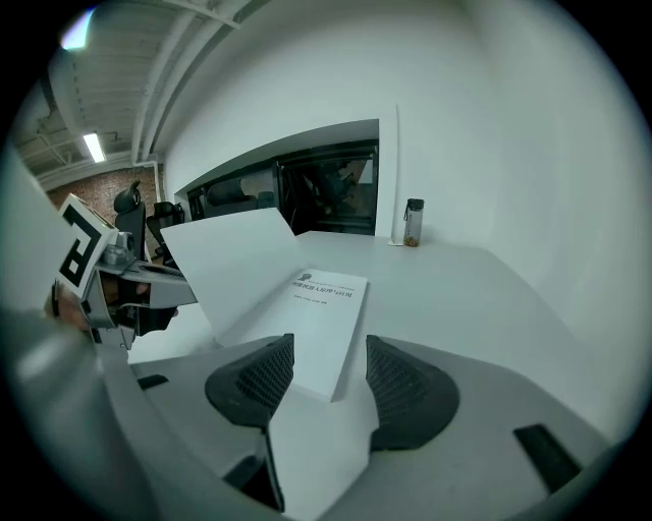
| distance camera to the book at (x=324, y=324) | 235 mm |
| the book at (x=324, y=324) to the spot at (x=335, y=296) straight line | 76 mm |
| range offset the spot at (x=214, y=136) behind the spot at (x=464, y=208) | 502 mm |
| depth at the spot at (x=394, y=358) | 75 mm |
